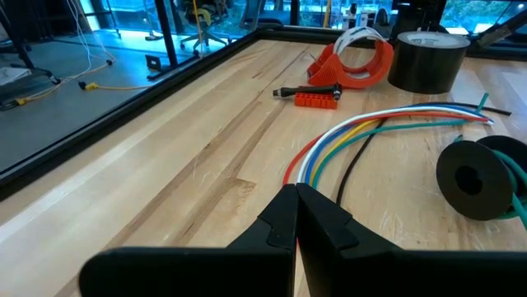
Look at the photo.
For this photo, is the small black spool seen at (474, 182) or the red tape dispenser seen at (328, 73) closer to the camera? the small black spool
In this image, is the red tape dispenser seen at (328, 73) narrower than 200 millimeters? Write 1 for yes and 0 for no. 1
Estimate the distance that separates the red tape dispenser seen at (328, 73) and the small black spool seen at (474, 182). roughly 0.277 meters
